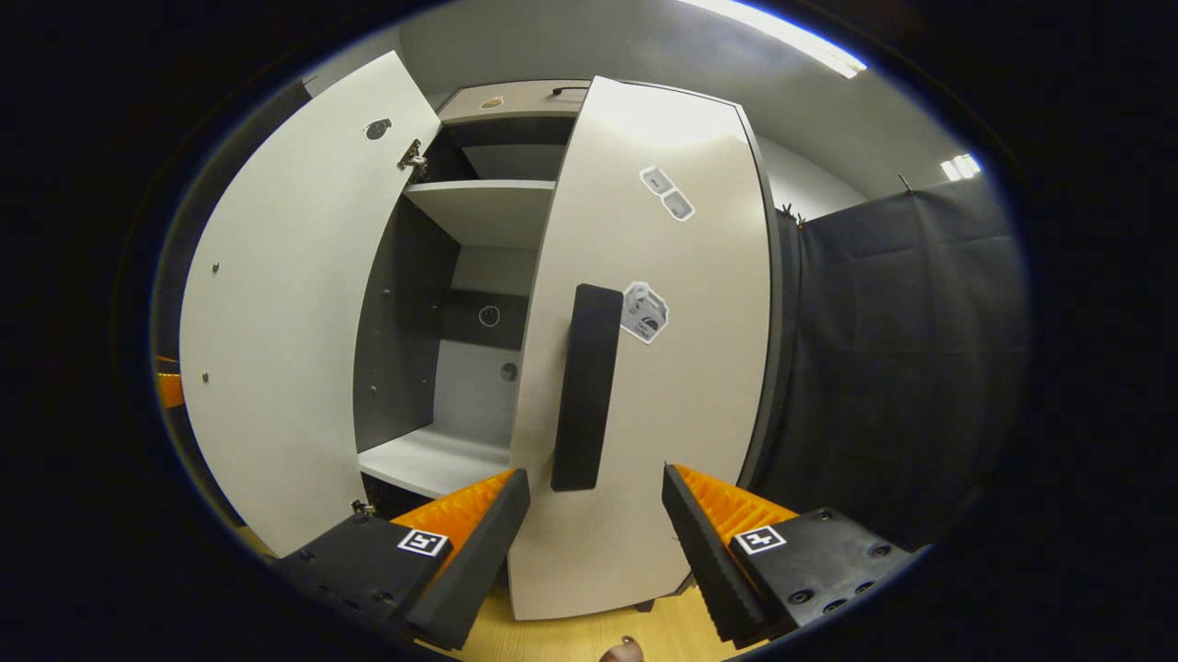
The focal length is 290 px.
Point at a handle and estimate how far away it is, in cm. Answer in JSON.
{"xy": [591, 359], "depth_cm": 16.6}
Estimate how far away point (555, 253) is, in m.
0.218
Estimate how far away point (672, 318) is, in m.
0.237
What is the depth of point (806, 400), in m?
0.819
